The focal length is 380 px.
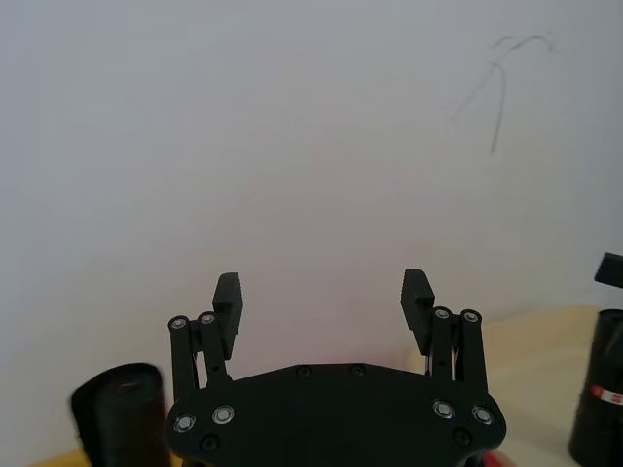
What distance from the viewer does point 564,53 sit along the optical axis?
0.459 meters

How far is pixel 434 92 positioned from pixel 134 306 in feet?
1.188

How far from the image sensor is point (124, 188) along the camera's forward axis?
1.024 feet

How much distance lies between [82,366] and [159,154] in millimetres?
194

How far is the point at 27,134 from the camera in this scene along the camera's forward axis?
27.9 cm

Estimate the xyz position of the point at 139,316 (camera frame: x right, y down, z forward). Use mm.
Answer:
(-152, 73, 338)

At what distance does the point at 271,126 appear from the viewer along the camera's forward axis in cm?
34.8

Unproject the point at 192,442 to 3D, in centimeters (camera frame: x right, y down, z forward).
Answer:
(-3.0, 5.2, 9.5)

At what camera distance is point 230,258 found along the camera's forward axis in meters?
0.364

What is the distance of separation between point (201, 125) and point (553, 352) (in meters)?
0.582

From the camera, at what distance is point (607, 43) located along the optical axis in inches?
19.29

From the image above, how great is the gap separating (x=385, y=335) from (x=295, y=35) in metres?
0.351

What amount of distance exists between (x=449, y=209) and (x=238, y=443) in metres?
0.418

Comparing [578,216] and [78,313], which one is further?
[578,216]

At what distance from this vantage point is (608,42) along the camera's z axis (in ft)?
1.605

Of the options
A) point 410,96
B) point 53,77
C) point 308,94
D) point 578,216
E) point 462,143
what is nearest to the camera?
point 53,77

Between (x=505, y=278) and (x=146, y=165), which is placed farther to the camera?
(x=505, y=278)

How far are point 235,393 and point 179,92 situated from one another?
0.899 ft

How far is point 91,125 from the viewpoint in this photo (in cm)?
29.4

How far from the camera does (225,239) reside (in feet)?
1.174

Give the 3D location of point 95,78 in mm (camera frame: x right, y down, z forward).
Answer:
(-163, -119, 288)

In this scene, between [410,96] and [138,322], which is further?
[410,96]

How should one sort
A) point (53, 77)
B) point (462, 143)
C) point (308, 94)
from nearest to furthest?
point (53, 77), point (308, 94), point (462, 143)
